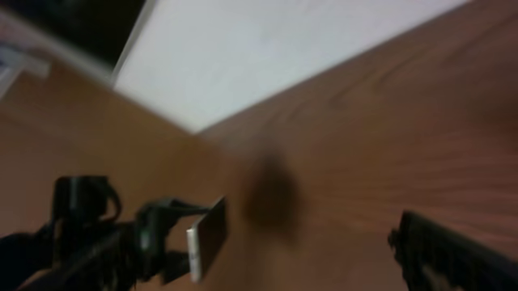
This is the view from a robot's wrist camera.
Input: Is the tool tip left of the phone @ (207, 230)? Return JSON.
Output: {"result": false}
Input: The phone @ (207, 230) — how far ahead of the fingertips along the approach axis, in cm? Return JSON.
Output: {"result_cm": 19.9}
